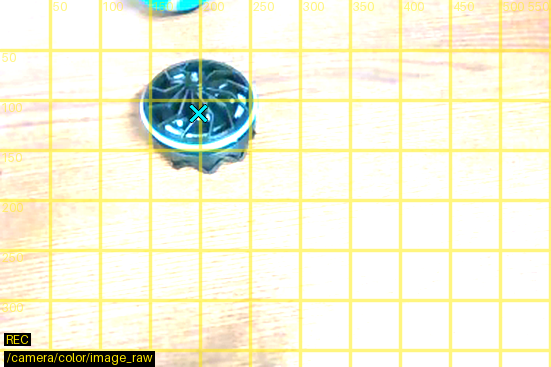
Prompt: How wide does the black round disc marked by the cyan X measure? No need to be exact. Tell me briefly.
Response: Just about 2 in.

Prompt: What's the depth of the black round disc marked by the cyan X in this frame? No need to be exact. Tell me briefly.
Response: Approximately 8 in.

